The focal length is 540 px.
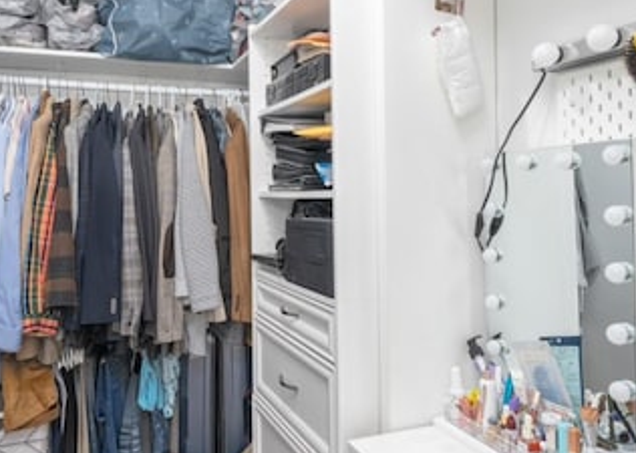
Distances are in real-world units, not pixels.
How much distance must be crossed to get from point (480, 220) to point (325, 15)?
30.7 inches

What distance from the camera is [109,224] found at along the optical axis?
1939mm

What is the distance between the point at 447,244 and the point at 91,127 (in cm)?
140

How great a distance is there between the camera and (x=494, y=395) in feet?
3.86

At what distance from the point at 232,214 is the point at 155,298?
42 cm

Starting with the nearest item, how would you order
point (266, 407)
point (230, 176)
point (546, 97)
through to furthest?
point (546, 97) < point (266, 407) < point (230, 176)

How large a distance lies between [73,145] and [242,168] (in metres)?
0.62

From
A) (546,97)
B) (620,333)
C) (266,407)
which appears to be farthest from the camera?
(266,407)

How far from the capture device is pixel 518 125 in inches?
49.2

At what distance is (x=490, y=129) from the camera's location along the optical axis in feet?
4.27

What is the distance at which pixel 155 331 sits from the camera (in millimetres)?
2020

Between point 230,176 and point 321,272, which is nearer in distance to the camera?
point 321,272

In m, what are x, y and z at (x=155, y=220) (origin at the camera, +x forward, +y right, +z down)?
(2.02, -0.60, -0.03)

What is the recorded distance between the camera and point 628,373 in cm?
100

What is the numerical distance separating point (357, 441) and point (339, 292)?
32 cm

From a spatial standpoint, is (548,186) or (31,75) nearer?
(548,186)

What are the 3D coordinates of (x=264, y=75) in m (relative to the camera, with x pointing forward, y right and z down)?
(1.87, -0.19, -0.53)

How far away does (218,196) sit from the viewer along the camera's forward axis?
2101mm

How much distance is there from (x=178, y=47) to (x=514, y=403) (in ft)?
6.07

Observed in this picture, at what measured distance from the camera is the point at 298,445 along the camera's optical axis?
150cm

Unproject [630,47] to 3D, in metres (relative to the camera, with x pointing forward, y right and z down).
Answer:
(0.82, 0.48, -0.28)

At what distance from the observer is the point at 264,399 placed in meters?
1.79

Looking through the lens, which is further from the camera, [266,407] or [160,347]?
[160,347]
